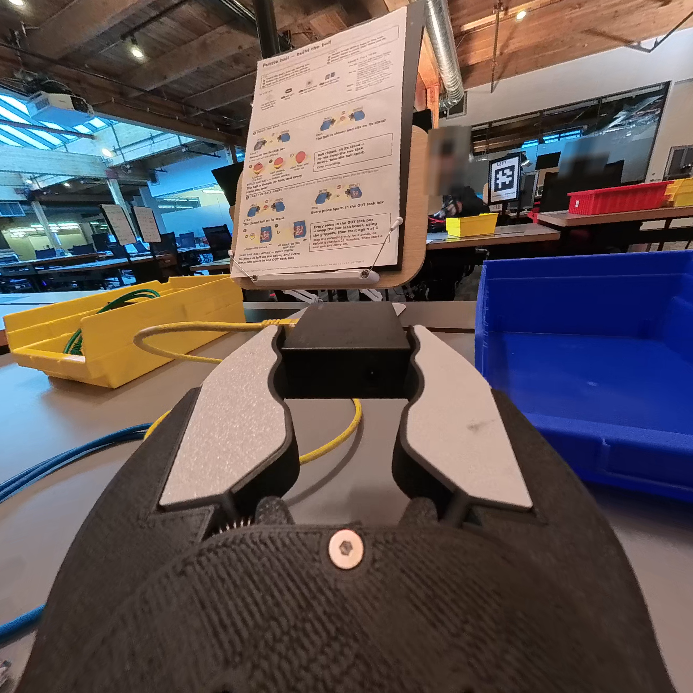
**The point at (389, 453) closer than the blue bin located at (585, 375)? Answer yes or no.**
yes

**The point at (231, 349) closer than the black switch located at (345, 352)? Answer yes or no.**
no

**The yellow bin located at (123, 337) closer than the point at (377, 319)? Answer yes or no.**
no

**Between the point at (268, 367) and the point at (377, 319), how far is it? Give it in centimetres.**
6.5 cm

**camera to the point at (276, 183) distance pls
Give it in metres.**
0.490 m

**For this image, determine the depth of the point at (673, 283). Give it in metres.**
0.327 m

